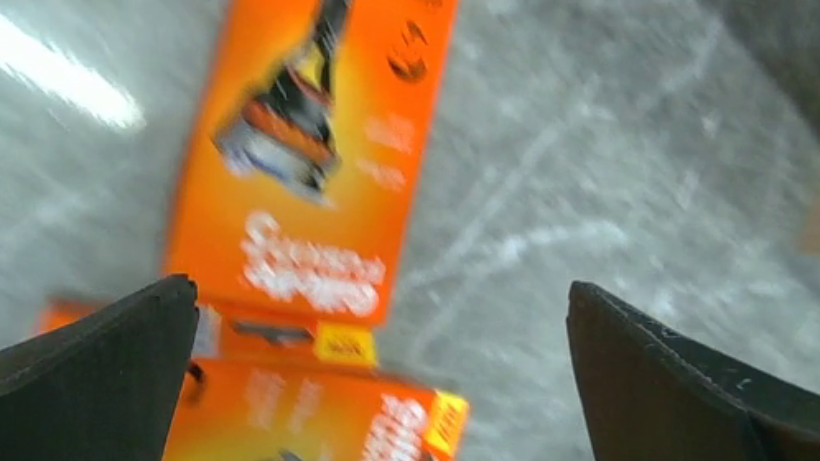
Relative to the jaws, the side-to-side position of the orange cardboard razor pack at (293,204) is 4 cm left.
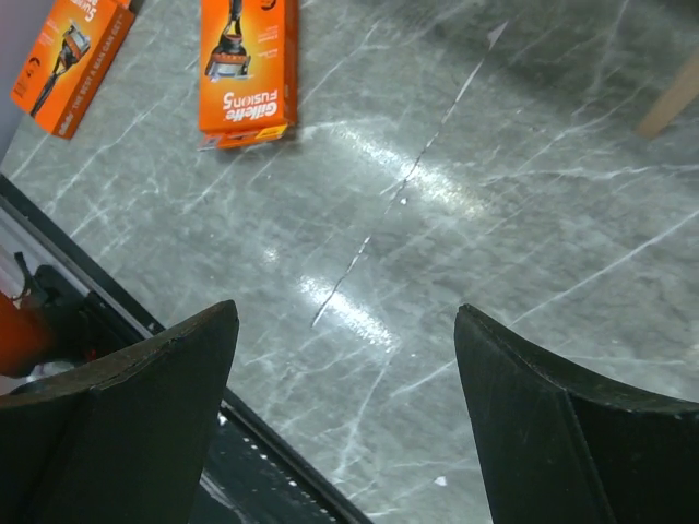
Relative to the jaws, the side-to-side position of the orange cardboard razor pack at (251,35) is 10 cm left.
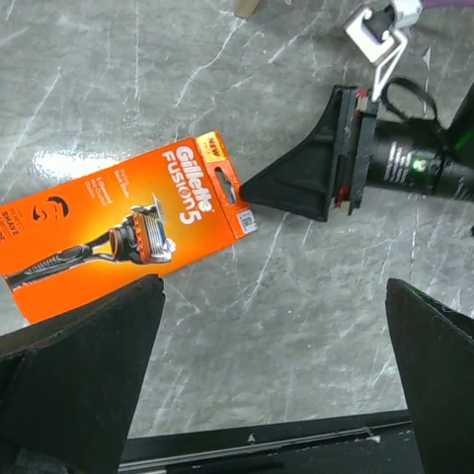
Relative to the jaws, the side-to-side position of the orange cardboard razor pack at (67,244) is 17 cm left.
